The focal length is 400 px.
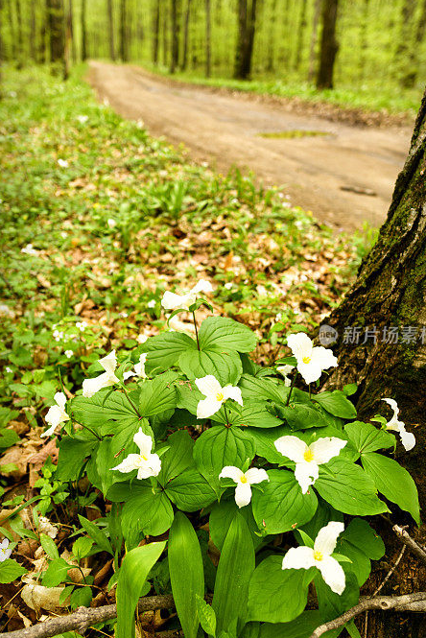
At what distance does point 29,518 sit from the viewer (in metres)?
1.97

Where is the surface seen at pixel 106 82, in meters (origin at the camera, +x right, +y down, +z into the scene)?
(-4.17, -9.27, 16.19)

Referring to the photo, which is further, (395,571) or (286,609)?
(395,571)

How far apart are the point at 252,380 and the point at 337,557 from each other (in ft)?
2.35

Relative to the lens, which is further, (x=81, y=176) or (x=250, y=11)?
(x=250, y=11)

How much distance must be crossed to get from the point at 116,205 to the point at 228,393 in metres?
4.04

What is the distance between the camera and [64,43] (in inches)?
618

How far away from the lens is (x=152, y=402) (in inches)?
59.8

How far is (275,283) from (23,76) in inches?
687

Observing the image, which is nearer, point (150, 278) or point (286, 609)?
point (286, 609)

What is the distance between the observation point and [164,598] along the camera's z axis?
1.41m

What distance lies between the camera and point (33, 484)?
210cm

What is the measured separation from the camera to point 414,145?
1781 mm

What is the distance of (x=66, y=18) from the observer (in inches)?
630

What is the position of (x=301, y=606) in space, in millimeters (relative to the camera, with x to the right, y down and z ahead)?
(267, 868, 1171)

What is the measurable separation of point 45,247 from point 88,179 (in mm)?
1934

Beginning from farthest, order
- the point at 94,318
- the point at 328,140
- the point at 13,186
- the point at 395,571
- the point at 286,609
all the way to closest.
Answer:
the point at 328,140
the point at 13,186
the point at 94,318
the point at 395,571
the point at 286,609

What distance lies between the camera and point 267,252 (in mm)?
4043

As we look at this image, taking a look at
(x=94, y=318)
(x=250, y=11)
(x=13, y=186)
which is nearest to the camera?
(x=94, y=318)

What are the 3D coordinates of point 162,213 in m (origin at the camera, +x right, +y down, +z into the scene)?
(-0.58, -1.21, 4.69)

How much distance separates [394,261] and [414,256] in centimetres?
10

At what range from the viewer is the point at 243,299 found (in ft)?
10.6

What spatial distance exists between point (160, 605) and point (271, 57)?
3124 centimetres
